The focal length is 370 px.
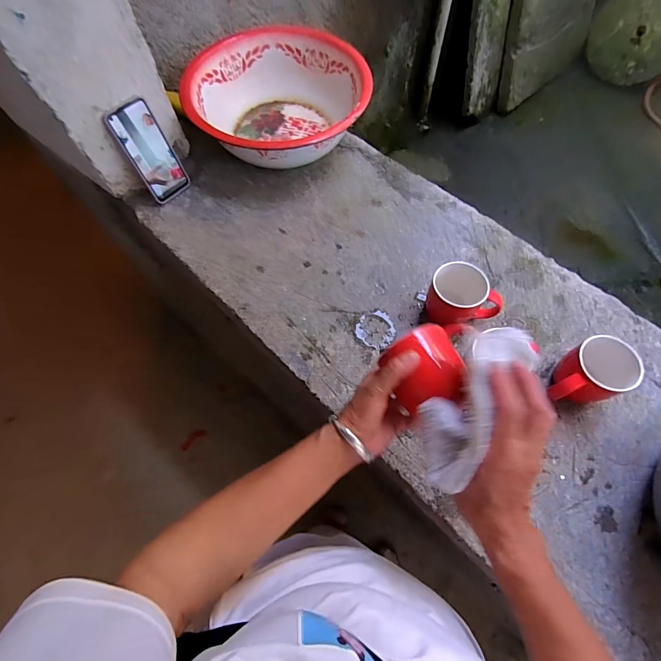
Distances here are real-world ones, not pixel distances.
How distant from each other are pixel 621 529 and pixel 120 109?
0.954 m

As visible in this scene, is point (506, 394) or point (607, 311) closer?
point (506, 394)

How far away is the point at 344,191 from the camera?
74.2 centimetres

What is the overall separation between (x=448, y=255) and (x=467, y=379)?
400 mm

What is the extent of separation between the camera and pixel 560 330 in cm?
60.1

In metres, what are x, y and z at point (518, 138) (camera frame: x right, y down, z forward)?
(1.057, -1.075, 2.076)

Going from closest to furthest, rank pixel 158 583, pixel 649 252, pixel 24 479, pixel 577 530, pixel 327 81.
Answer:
pixel 158 583 < pixel 577 530 < pixel 327 81 < pixel 24 479 < pixel 649 252

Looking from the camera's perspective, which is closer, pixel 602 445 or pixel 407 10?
pixel 602 445

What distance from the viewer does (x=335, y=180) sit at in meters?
0.758

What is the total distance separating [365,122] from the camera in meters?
1.640

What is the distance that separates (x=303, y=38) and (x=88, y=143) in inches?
19.65

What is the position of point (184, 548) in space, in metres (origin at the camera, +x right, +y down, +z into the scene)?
(-0.122, 0.182, 0.309)

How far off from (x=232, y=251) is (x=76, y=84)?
31.9cm

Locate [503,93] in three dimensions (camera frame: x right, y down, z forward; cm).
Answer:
(92.8, -126.7, 197.8)

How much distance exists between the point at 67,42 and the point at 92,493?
5.830ft

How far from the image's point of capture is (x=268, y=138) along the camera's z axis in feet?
2.624

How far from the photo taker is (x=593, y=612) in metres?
0.441

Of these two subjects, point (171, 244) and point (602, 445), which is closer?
point (602, 445)

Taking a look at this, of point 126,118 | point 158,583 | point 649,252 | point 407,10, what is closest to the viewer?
point 158,583

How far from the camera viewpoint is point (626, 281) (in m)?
1.638

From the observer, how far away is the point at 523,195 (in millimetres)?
1785

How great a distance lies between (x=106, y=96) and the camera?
0.583 meters

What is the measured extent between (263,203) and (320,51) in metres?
0.370
